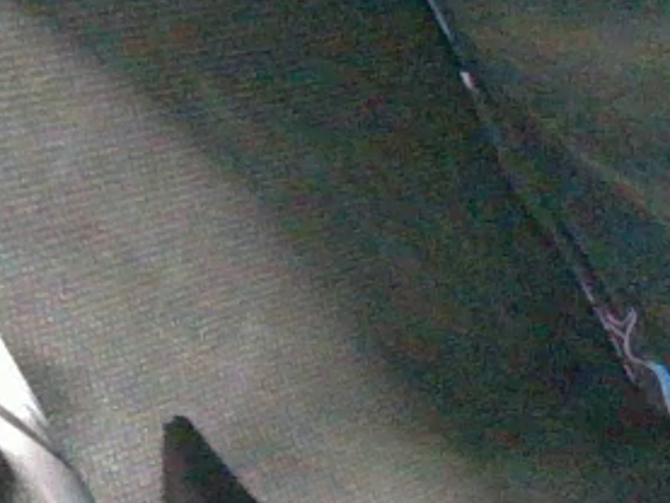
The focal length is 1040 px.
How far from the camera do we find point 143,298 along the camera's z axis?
0.584 ft

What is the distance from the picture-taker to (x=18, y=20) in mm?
156

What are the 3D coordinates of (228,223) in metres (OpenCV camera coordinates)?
(-0.020, -0.005, 0.187)

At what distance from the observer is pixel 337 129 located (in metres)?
0.201

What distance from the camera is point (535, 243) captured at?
0.788 feet

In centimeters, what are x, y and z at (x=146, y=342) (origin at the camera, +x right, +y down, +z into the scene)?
(-3.3, 1.6, 17.9)

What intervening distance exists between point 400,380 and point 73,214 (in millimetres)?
83

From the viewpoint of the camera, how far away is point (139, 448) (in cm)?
18.1

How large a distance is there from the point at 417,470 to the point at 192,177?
85mm

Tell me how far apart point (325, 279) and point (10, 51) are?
0.250 ft

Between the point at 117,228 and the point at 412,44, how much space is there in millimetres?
72

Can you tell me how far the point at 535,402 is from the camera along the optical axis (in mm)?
247

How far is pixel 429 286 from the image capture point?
0.221 m

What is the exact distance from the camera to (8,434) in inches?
4.72

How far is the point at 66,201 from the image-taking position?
0.545 ft

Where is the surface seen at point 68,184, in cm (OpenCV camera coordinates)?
(-4.3, -1.1, 16.6)
